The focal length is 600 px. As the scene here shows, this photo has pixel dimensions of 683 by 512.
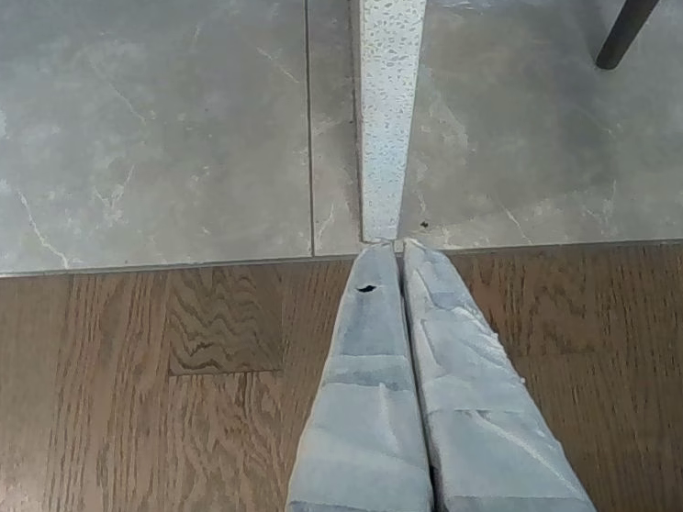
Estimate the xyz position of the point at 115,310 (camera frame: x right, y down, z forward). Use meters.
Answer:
(-0.265, 0.065, 0.698)

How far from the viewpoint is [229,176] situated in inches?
30.11

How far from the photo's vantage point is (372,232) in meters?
0.698

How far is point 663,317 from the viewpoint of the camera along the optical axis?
2.240ft

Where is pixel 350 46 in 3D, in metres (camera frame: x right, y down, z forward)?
(0.011, -0.287, 0.841)

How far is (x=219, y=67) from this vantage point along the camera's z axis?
2.724 ft

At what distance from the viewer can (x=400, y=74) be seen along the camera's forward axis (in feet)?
1.442

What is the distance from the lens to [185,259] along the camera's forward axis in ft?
2.368

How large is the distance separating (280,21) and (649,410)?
688 millimetres

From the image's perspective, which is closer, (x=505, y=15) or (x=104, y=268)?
(x=104, y=268)

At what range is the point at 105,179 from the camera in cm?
76.6

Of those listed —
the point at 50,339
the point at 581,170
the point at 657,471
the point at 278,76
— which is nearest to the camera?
the point at 657,471

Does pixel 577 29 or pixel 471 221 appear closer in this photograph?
pixel 471 221

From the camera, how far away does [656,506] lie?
1.991 feet

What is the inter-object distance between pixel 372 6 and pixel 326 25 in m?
0.508

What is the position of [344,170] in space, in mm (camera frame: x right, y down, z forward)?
(4, -106, 765)

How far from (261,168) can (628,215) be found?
45.8 centimetres

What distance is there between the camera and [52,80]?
82.8 centimetres

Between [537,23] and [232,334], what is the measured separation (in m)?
0.594

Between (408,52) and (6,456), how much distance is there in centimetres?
58.7

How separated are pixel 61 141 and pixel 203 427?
42.4 centimetres

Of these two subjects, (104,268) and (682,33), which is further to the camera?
(682,33)

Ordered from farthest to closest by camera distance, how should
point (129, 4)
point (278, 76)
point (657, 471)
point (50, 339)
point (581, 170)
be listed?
point (129, 4) > point (278, 76) > point (581, 170) > point (50, 339) > point (657, 471)
